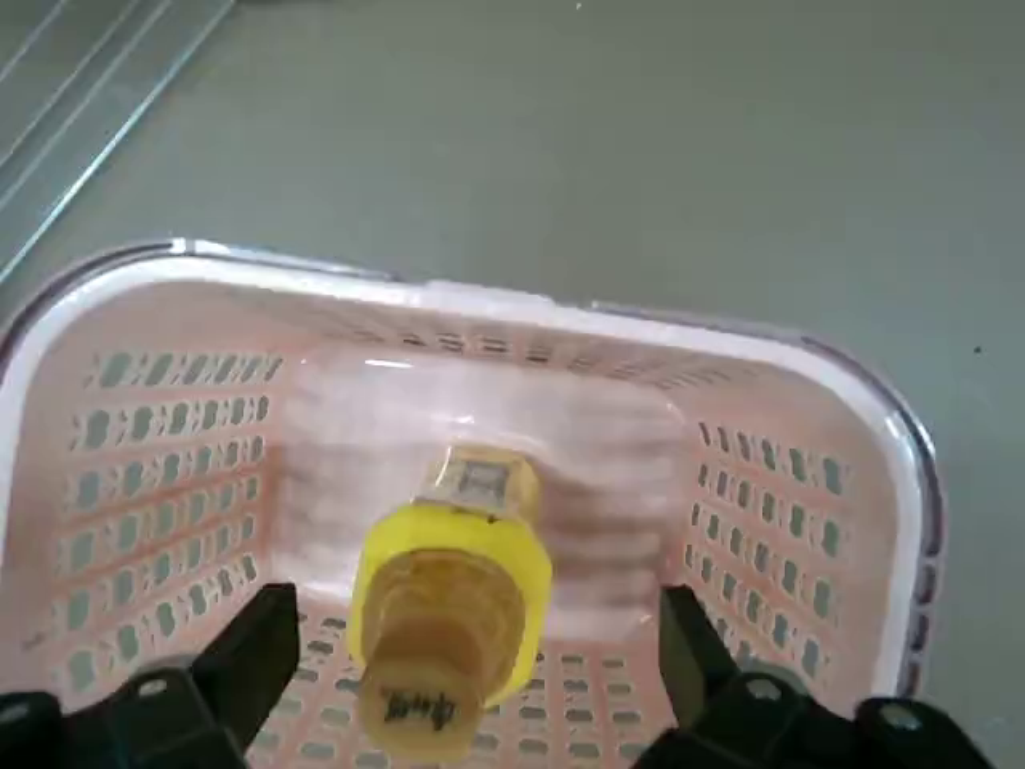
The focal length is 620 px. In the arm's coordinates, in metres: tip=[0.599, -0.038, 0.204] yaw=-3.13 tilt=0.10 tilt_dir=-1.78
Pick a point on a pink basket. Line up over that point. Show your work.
Pink basket: pixel (801, 483)
Spot straight below the gripper: (485, 569)
Offset right in the image ~ 0.117 m
Offset up in the image ~ 0.014 m
Image right, in the arm's axes = (cos(yaw), sin(yaw)) = (cos(-3.13), sin(-3.13)) = (-1.000, -0.012)
Image up, in the arm's axes = (-sin(yaw), cos(yaw)) = (0.012, -1.000)
Move = offset right * image right + offset up * image up = 0.117 * (-1.000, -0.012) + 0.014 * (0.012, -1.000) = (-0.117, -0.015) m
Target = tip + move = (0.599, -0.038) + (-0.117, -0.015) = (0.482, -0.053) m
Length of the move = sqrt((-0.117)**2 + (-0.015)**2) = 0.118 m
Lined up already (within 0.02 m)? 0.118 >= 0.02, so no
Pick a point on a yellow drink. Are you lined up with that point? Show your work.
Yellow drink: pixel (450, 601)
Spot straight below the gripper: (485, 569)
Offset right in the image ~ -0.009 m
Offset up in the image ~ -0.005 m
Image right, in the arm's axes = (cos(yaw), sin(yaw)) = (cos(-3.13), sin(-3.13)) = (-1.000, -0.012)
Image up, in the arm's axes = (-sin(yaw), cos(yaw)) = (0.012, -1.000)
Move = offset right * image right + offset up * image up = -0.009 * (-1.000, -0.012) + (-0.005) * (0.012, -1.000) = (0.009, 0.005) m
Target = tip + move = (0.599, -0.038) + (0.009, 0.005) = (0.608, -0.033) m
Length of the move = sqrt(0.009**2 + 0.005**2) = 0.010 m
Lined up (within 0.02 m)? 0.010 < 0.02, so yes
